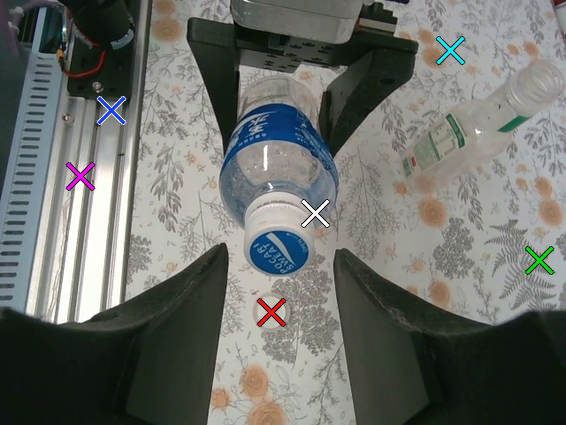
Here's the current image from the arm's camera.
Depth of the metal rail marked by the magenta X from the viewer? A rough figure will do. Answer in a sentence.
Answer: The camera depth at the metal rail marked by the magenta X is 39 cm.
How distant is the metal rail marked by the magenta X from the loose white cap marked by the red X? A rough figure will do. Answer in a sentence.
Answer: Going straight from the loose white cap marked by the red X to the metal rail marked by the magenta X covers 27 cm.
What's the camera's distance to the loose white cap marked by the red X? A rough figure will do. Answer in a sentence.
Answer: In camera coordinates, the loose white cap marked by the red X has a depth of 39 cm.
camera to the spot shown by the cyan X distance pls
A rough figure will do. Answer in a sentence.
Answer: The depth of the spot shown by the cyan X is 56 cm.
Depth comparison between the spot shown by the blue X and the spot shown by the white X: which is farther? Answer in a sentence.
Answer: Between the spot shown by the blue X and the spot shown by the white X, the one lying at greater depth is the spot shown by the blue X.
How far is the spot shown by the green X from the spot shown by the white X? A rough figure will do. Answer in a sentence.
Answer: The spot shown by the green X and the spot shown by the white X sit about 46 cm from each other.
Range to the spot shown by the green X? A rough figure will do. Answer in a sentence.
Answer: The spot shown by the green X sits 48 cm from the camera.
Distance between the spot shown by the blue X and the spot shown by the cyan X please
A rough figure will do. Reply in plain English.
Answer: Straight-line distance, the spot shown by the blue X to the spot shown by the cyan X: 52 cm.
